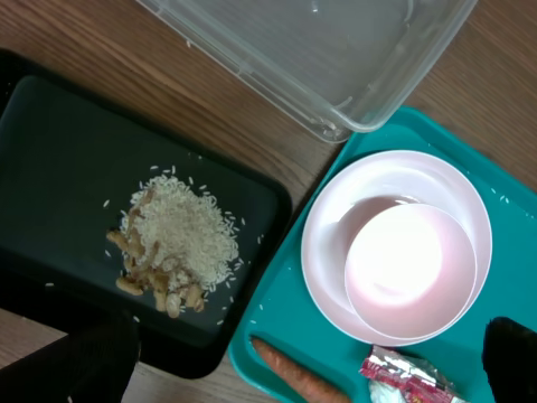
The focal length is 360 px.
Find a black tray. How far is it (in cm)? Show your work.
Position in the image: (56, 151)
Endpoints: (40, 322), (140, 118)
Apparent span = √((140 − 40)² + (322 − 118)²) = 227 px
True span ≈ 18.8 cm
Distance from the camera = focal length × true span / apparent span = 360 × 18.8 / 227 = 29.8 cm
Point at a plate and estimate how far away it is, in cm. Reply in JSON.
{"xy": [394, 178], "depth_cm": 34.6}
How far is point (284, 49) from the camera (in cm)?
33.4
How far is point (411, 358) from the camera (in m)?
0.356
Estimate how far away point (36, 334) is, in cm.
32.7
